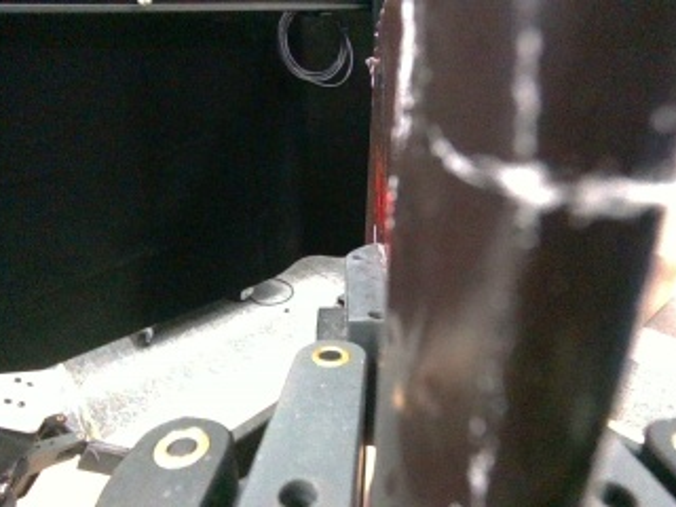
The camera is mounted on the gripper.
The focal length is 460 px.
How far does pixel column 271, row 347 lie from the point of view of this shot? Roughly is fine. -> around 1.53 m
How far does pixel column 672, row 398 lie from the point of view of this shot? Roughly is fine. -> around 1.22 m
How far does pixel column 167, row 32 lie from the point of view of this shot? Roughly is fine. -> around 1.17 m
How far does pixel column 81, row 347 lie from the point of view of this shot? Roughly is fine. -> around 1.35 m
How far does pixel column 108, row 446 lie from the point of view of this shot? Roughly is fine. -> around 0.36 m
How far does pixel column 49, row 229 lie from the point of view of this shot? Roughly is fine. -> around 1.17 m
